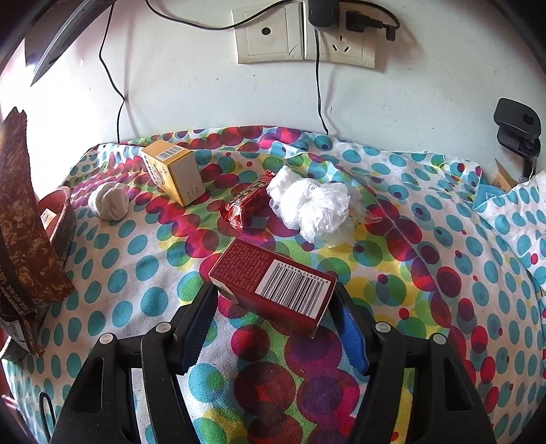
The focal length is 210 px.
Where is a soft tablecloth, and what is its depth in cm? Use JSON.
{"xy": [113, 290], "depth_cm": 13.7}
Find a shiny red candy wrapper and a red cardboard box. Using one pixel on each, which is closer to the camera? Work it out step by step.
Shiny red candy wrapper: pixel (244, 203), depth ≈ 16.8 cm
Red cardboard box: pixel (273, 283), depth ≈ 10.2 cm
Compare the depths: 10.2 < 16.8
Closer to the camera: red cardboard box
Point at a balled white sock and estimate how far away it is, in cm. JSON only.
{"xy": [109, 200], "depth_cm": 17.6}
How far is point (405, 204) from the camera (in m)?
0.181
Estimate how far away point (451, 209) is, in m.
0.172
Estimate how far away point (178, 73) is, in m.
0.223
